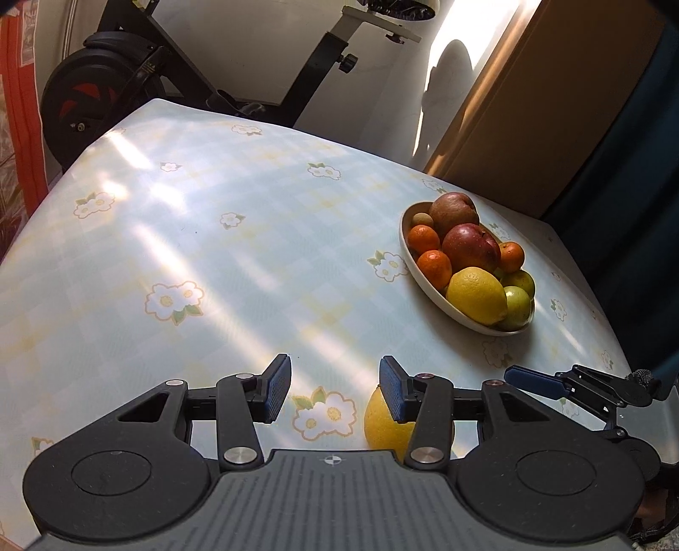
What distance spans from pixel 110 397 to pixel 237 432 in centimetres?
13.3

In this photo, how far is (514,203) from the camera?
55.2 cm

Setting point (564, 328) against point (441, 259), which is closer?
point (441, 259)

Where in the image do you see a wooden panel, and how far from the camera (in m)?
(543,106), 0.383 m

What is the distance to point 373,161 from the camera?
42.9cm

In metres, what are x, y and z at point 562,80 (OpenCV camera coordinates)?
(0.381, -0.342, 0.337)

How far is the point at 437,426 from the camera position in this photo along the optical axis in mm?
69

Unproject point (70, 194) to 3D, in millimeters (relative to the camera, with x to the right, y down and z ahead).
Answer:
(-248, -86, 211)

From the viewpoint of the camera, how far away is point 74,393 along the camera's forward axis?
5.17 inches

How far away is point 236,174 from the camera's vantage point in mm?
303

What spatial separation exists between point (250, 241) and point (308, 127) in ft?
2.754

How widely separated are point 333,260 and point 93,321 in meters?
0.197

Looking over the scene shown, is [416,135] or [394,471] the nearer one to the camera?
[394,471]

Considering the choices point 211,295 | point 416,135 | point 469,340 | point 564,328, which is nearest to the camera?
point 211,295

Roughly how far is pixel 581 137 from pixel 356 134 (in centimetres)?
73.0

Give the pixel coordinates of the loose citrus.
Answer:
[384, 422]

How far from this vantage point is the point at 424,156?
58.3 cm

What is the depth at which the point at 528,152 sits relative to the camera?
1.508 feet

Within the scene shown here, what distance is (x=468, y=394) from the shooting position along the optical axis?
0.092 m
